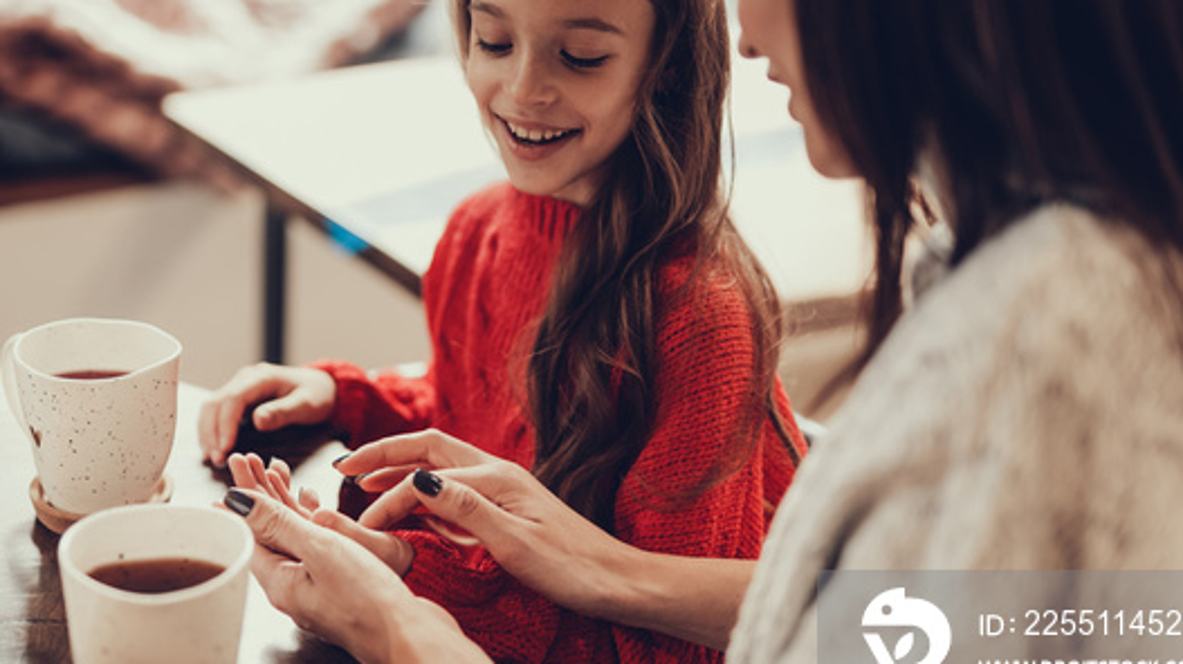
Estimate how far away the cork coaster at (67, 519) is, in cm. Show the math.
Edges: (29, 499), (172, 497)
Real size: about 10.2 cm
Apparent size = sqrt((172 - 29)^2 + (499 - 497)^2) = 143 px
Focal length: about 1400 px
Depth = focal length * real size / apparent size = 1400 * 10.2 / 143 = 99.9 cm
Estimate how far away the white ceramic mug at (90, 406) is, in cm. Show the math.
Edges: (78, 318), (78, 518)
Real size: about 13.9 cm
Apparent size = 518 - 318 = 200 px
Depth = focal length * real size / apparent size = 1400 * 13.9 / 200 = 97.3 cm
